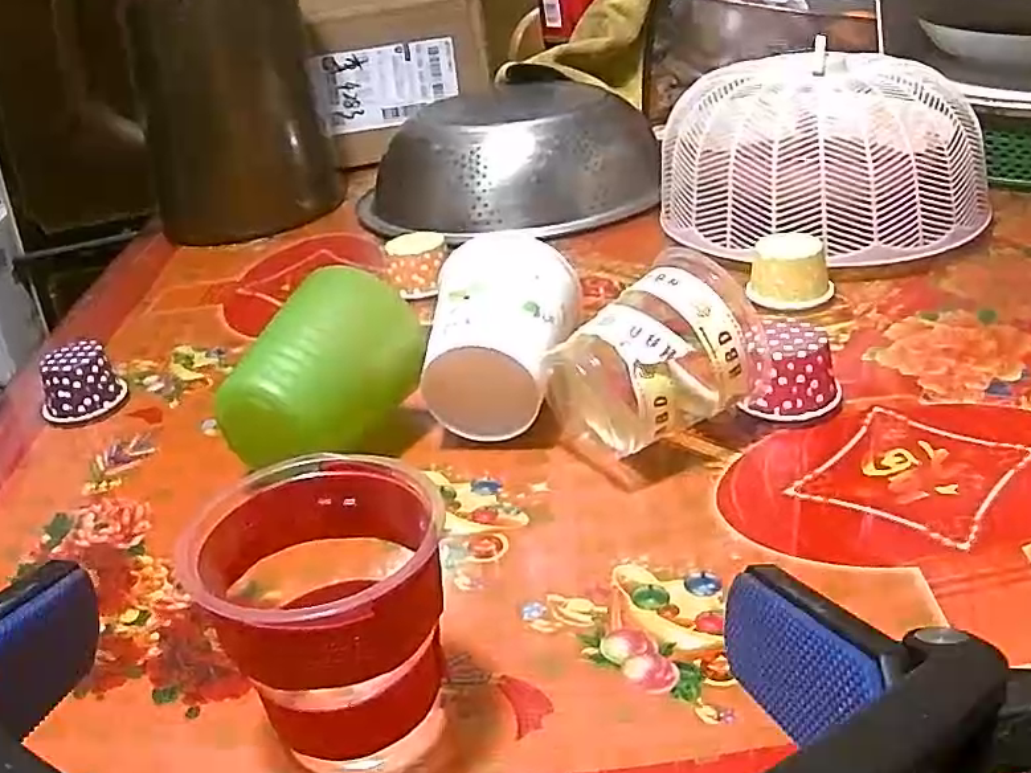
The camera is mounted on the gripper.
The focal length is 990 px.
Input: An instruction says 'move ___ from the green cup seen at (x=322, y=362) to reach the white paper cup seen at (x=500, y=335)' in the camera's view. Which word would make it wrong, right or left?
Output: left
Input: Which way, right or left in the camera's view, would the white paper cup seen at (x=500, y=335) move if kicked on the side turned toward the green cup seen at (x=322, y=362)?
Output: right
